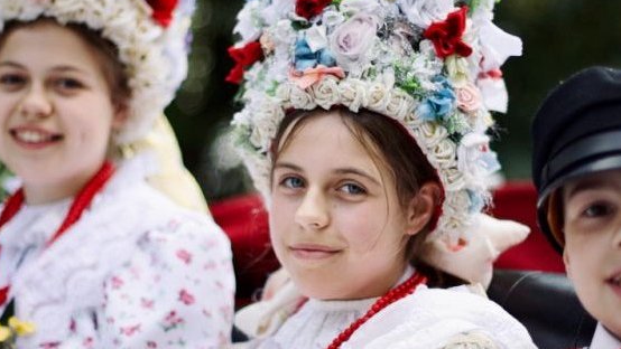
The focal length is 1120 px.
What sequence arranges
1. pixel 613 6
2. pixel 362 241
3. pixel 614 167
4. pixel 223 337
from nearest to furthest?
1. pixel 614 167
2. pixel 362 241
3. pixel 223 337
4. pixel 613 6

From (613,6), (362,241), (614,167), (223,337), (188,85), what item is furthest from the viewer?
(188,85)

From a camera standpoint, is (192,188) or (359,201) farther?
(192,188)

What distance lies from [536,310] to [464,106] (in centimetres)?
57

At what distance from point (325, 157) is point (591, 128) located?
0.72 m

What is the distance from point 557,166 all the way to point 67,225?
1.60 m

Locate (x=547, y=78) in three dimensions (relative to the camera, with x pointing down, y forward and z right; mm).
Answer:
(-483, 5606, 1195)

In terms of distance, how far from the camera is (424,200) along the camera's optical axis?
2391mm

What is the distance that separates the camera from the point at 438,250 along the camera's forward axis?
2472mm

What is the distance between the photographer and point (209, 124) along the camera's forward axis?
7.16 m

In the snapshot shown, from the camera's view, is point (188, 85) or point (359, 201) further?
point (188, 85)

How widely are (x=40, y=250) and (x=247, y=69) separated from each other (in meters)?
0.84

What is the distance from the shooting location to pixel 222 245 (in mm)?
2876

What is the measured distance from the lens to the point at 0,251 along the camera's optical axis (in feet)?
10.1

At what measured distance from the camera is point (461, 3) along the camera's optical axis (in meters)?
2.39

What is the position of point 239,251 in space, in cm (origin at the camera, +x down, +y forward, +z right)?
(23, 332, -21)

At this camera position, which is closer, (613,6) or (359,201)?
(359,201)

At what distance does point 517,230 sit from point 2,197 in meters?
2.11

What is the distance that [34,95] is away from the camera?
2926 millimetres

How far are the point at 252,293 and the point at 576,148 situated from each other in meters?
1.75

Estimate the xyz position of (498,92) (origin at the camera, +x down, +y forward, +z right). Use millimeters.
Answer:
(-180, 2432, 410)

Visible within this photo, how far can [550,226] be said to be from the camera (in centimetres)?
190

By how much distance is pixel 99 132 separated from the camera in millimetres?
3004
